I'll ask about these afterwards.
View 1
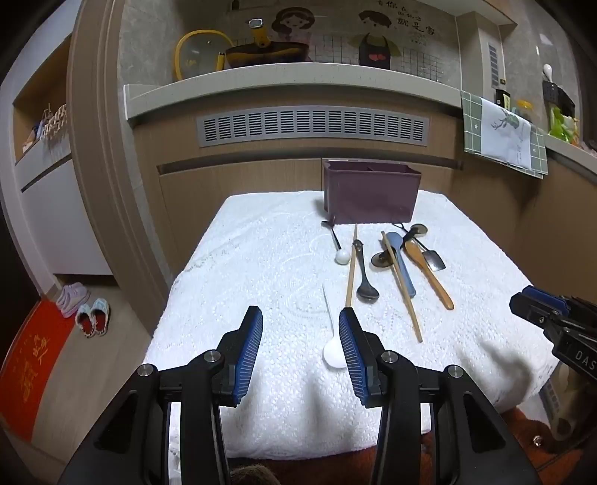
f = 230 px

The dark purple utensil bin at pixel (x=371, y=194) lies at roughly 0.397 m from the camera.
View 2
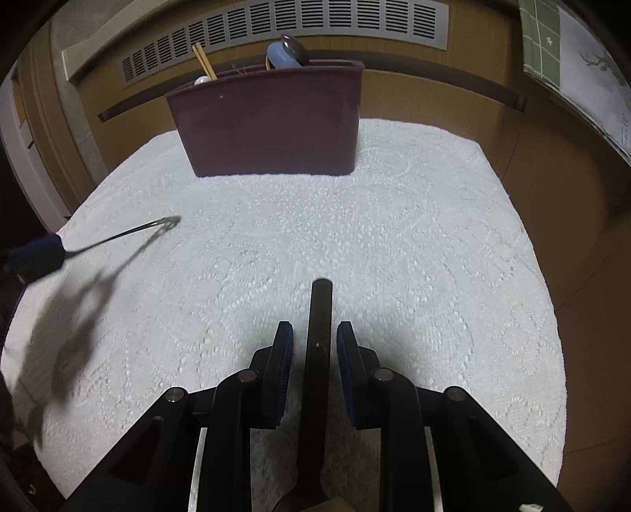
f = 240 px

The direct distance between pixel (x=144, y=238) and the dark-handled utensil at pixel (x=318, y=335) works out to 0.181 m.
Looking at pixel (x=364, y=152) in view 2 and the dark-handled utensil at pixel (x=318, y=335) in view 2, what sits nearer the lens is the dark-handled utensil at pixel (x=318, y=335) in view 2.
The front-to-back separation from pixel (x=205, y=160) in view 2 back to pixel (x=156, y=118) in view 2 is 0.130 m.
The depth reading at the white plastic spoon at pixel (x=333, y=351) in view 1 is 0.210 m.
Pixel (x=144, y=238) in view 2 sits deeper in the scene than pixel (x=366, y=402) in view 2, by 0.114 m.
